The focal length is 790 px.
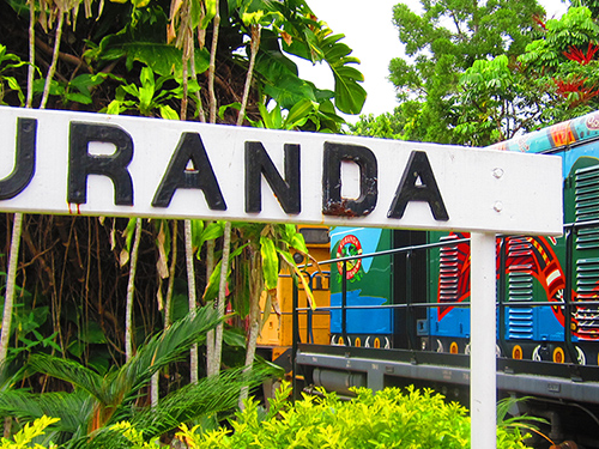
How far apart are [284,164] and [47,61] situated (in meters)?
2.29

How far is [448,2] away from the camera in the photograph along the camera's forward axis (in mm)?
20097

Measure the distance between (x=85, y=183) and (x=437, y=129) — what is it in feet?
50.9

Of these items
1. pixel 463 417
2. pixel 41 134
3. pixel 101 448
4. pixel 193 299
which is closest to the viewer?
pixel 41 134

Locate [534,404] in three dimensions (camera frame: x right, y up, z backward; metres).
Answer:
(1.51, -1.16, -5.07)

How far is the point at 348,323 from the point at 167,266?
4.83m

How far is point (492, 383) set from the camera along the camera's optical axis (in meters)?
1.98

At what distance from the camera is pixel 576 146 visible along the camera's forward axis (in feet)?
18.0

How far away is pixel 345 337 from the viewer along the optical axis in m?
6.96

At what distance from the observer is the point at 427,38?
20079mm

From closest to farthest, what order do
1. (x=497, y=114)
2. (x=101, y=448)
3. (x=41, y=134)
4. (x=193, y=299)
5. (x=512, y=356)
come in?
(x=41, y=134), (x=101, y=448), (x=193, y=299), (x=512, y=356), (x=497, y=114)

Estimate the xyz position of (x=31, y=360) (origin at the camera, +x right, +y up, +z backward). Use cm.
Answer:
(-93, -48, -280)

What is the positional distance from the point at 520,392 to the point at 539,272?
0.95 metres

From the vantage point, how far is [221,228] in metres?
3.28

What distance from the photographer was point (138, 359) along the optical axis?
248cm

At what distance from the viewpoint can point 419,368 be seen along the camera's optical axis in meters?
5.85

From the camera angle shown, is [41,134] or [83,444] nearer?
[41,134]

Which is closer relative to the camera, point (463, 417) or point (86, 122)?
point (86, 122)

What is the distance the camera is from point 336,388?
24.7 feet

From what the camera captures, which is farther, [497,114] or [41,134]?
[497,114]

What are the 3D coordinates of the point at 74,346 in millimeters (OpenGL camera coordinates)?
(-1012, -551, -3609)

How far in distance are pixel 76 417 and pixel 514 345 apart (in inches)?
156

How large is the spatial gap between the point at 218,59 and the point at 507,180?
218cm
